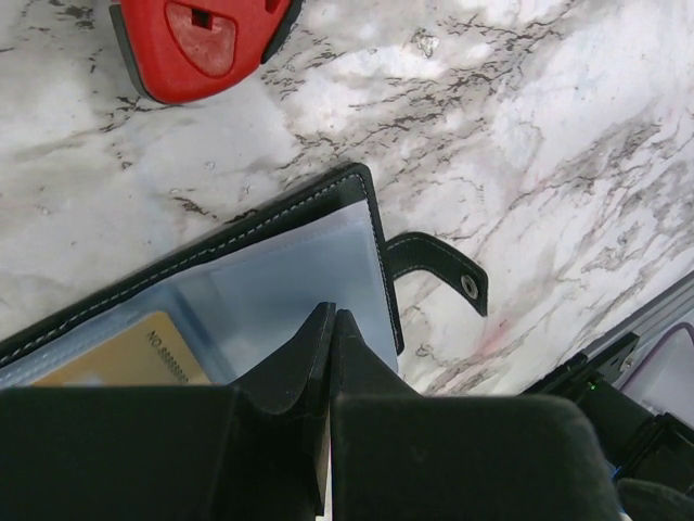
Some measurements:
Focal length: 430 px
Q: how far the spot at pixel (419, 261) from the spot at pixel (602, 21)
Use inches. Roughly is fine. Write numbers in words.
A: Five inches.
Q: Roughly how far is the spot at pixel (433, 455) from the spot at pixel (377, 195) in the actual scene, in inches? Roughly is fine. Write numbers in words.
A: Five inches.
Q: i need the depth for the spot at pixel (602, 21)
Use inches. Roughly is fine. Write numbers in words.
A: Seven inches.
Q: How far does the camera sit from the spot at pixel (223, 18), in inches? Roughly is fine. Write numbers in words.
A: Three inches.
Q: How far does the spot at pixel (465, 137) lie from the point of view of this shot, in inches? Roughly is fine. Write numbers in words.
A: Seven inches.
